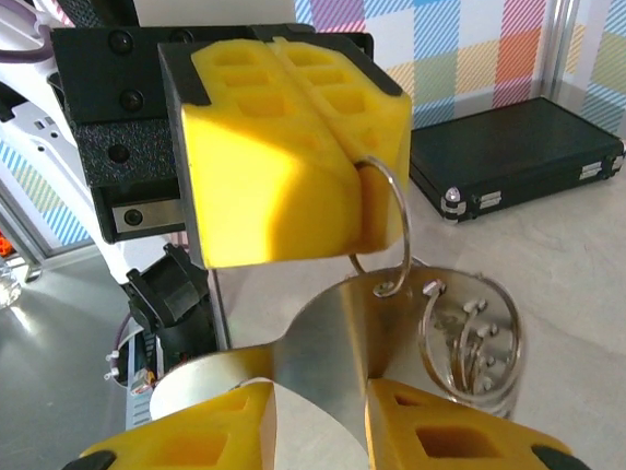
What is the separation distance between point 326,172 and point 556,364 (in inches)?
19.47

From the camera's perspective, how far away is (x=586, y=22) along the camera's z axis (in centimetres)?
76.4

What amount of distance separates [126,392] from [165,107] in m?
0.492

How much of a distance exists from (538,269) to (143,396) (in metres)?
0.527

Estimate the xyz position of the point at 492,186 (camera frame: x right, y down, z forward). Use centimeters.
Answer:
(26.0, -7.0, 62.3)

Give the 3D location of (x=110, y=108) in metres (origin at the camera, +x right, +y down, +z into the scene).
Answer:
(-0.056, -0.035, 0.120)

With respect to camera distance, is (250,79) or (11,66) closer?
(250,79)

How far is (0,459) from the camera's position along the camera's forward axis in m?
0.473

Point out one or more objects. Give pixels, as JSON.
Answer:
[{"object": "keyring", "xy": [406, 228]}]

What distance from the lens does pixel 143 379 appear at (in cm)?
51.9

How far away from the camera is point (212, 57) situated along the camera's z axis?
0.323ft

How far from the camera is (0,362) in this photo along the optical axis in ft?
1.910

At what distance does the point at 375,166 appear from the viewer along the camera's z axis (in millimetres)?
74

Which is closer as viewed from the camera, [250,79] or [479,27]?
[250,79]

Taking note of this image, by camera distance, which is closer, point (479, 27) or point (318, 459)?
point (318, 459)

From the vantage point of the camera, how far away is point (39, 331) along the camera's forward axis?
2.029 ft

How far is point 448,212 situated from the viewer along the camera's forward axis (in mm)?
640

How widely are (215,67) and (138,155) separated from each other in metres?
0.048
